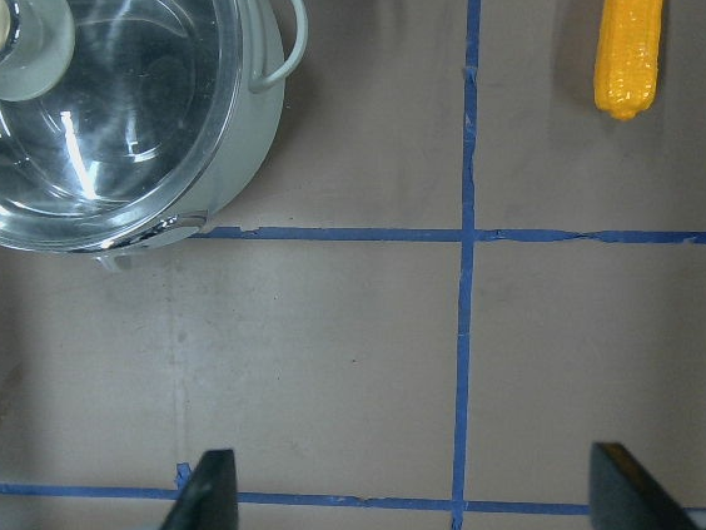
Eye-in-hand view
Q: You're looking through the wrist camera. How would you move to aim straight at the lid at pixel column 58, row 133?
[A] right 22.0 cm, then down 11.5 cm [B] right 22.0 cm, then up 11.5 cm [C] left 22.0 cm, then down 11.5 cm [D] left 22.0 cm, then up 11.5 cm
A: D
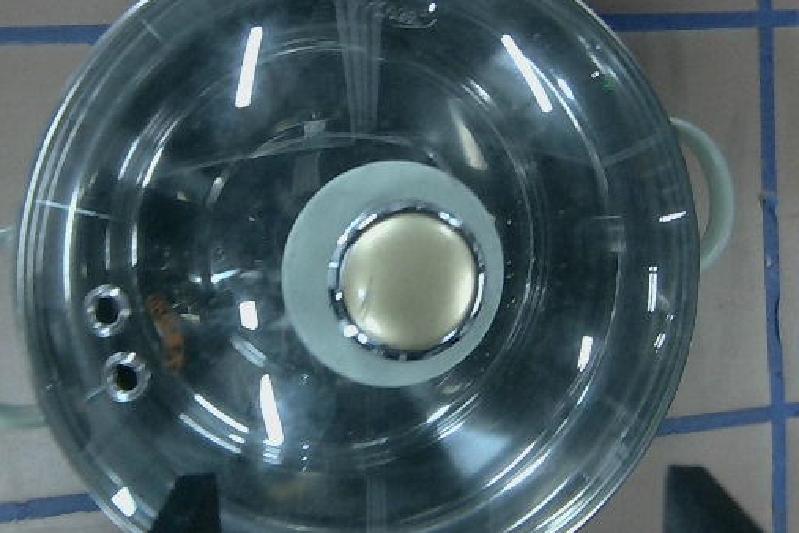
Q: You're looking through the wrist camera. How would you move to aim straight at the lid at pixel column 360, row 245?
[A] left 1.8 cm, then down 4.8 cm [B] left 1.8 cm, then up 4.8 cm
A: B
